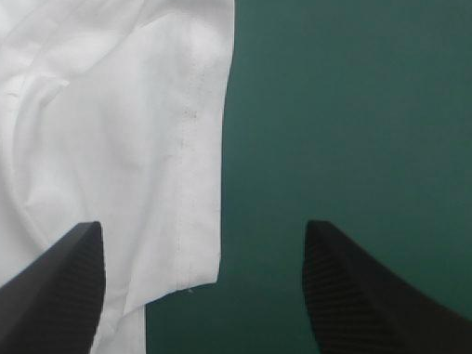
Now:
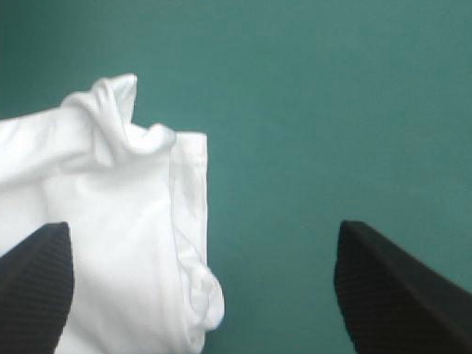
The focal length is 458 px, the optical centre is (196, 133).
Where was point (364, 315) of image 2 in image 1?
on the gripper
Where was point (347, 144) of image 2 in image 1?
out of view
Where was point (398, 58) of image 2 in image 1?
out of view
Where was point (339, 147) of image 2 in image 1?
out of view
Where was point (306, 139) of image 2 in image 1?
out of view
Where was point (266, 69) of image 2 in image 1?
out of view
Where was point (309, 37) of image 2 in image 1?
out of view
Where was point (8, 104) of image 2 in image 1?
out of view
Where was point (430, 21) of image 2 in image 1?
out of view
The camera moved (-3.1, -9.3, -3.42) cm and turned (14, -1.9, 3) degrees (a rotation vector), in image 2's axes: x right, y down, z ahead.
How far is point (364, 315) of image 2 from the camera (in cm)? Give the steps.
Match in image 1: it moves with the camera, so can't triangulate
Estimated depth ≈ 10.4 cm
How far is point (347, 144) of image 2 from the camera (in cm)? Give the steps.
Match in image 1: out of view, so can't triangulate
Estimated depth ≈ 31.6 cm
